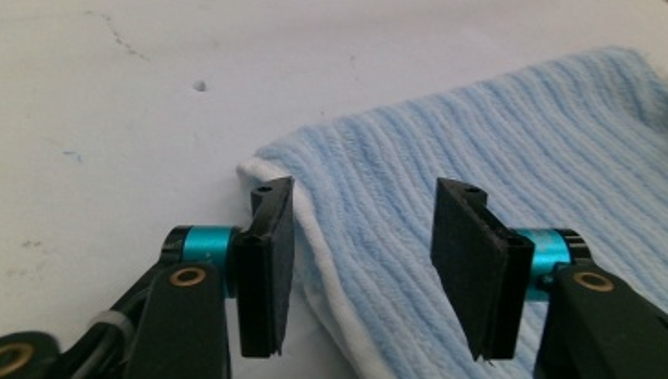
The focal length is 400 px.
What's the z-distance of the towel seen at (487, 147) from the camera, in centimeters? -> 18.9 cm.
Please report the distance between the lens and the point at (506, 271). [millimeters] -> 72 mm.
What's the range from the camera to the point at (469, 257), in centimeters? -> 8.4 cm.
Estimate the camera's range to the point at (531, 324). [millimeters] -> 129 mm.
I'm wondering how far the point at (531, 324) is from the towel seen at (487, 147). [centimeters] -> 8.8 cm.
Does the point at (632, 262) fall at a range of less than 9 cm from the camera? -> Nope.
